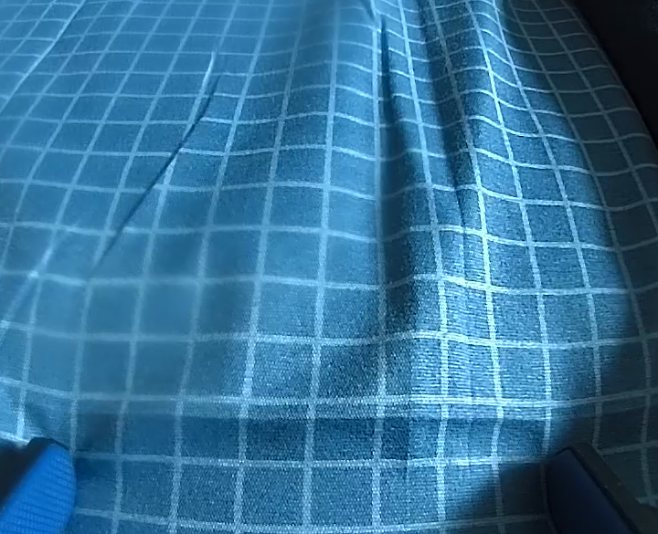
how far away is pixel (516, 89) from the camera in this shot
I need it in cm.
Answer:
That's 16.6 centimeters.
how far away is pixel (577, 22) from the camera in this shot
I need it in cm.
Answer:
That's 19.8 centimeters.
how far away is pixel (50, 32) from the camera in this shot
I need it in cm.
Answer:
That's 18.5 centimeters.
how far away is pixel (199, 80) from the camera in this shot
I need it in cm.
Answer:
That's 16.6 centimeters.
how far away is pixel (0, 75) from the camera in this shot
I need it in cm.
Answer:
That's 16.8 centimeters.
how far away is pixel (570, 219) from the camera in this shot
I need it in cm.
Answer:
That's 13.6 centimeters.
